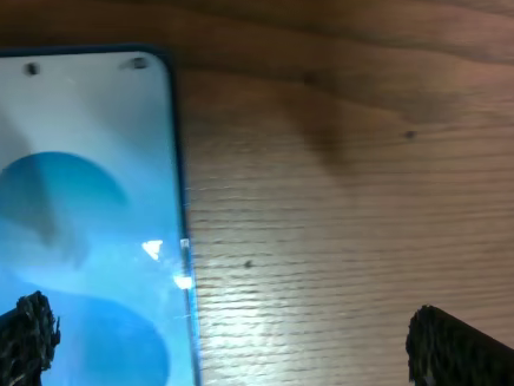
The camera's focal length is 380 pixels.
Prompt: Am I, at my fingertips, closer than 4.5 cm to the phone near (38, 128)?
Response: No.

